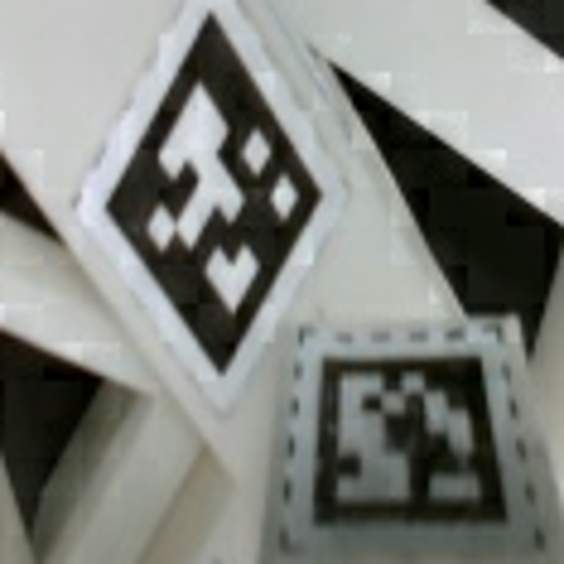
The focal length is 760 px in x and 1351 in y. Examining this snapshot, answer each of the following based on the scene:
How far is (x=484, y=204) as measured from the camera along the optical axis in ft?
0.686

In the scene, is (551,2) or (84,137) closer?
(84,137)

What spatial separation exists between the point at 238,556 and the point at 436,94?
0.087 metres

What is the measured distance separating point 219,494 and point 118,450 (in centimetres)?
1.7

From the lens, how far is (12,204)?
197 mm

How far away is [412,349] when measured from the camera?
0.278 feet

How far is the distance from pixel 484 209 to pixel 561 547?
0.485 feet

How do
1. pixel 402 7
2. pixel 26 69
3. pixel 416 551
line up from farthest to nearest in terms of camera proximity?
pixel 402 7 > pixel 26 69 > pixel 416 551

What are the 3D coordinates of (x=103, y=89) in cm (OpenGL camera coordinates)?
(-2.2, 1.3, -9.6)

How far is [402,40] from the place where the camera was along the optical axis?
0.168 metres

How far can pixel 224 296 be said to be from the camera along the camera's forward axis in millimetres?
103

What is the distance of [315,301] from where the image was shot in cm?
10.5

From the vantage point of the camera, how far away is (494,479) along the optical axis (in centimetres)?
7.2

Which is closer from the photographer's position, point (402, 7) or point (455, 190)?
point (402, 7)

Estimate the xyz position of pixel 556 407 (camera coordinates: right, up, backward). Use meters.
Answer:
(0.076, -0.020, -0.206)

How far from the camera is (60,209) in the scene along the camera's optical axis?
9.9 centimetres

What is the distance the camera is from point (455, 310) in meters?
0.111

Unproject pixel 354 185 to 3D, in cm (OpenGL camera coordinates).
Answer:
(1.0, 0.7, -10.2)

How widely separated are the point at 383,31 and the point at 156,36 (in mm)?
82

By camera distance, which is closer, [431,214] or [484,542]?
[484,542]

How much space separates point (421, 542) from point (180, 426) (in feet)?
0.172

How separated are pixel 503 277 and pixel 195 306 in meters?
0.134

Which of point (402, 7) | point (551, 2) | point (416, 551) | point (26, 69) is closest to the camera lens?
point (416, 551)
